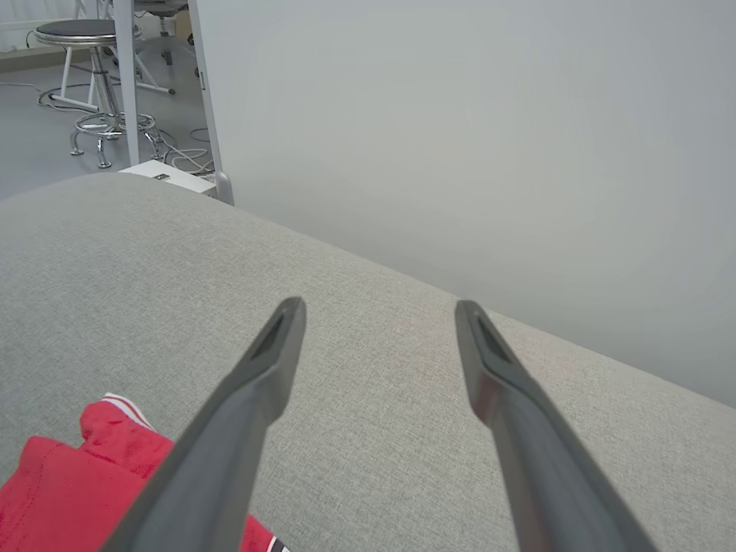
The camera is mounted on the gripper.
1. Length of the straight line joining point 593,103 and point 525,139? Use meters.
0.085 m
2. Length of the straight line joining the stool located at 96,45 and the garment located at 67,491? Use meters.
1.429 m
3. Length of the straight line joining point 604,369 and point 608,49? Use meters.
0.342 m
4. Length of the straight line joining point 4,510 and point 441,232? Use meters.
0.584 m
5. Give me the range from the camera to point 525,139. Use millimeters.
491 mm
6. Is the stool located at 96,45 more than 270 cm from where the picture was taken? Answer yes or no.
no
